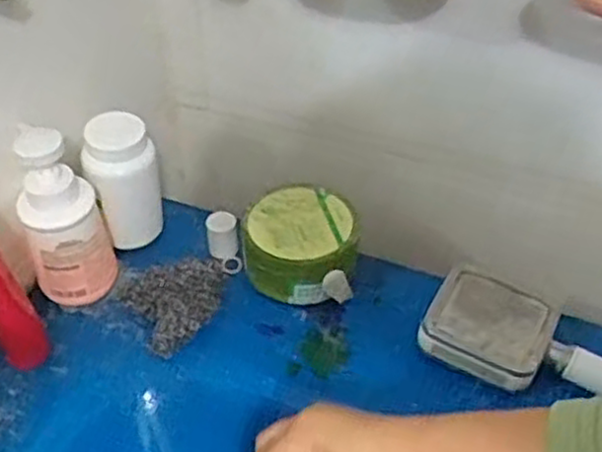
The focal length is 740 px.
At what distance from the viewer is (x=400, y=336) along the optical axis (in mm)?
625

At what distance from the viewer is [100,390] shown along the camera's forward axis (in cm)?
58.6

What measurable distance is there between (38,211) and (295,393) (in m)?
0.25

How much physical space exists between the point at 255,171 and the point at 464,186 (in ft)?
0.74

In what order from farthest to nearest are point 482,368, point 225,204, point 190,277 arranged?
point 225,204
point 190,277
point 482,368

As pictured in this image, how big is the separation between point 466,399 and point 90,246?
32.7 centimetres

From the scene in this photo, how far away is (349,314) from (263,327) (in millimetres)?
74

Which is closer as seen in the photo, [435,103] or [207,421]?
[207,421]

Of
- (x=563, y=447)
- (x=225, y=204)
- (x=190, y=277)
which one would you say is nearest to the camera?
(x=563, y=447)

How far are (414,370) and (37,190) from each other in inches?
13.19

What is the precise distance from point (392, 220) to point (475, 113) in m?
0.15

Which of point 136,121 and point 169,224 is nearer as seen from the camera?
point 136,121

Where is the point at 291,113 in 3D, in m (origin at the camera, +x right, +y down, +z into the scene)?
(-0.012, -0.111, 0.760)

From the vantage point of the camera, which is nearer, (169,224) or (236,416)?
(236,416)

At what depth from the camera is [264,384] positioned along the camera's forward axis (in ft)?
1.98

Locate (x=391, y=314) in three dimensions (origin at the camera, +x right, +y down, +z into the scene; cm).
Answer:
(7.5, 7.6, 63.5)

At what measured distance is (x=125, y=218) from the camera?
659mm

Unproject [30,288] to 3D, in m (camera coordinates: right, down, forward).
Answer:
(-0.240, 0.056, 0.632)

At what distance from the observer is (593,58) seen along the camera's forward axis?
59.5 centimetres

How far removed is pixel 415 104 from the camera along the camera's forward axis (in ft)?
2.26

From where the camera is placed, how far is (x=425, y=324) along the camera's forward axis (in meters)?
0.59

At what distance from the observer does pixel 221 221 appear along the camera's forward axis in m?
0.66

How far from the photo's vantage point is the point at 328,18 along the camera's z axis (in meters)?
0.66
